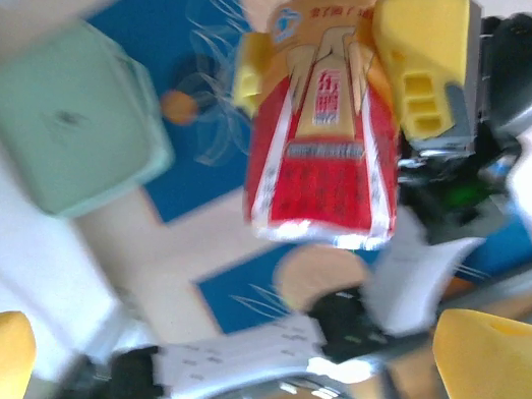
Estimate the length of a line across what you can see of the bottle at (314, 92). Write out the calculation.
True size ≈ 4.8 cm
Edges: (261, 92), (390, 94)
Size in pixels = √((390 - 261)² + (94 - 92)²) = 129 px
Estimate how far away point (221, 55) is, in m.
0.725
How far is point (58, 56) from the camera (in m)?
0.599
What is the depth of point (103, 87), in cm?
60.0
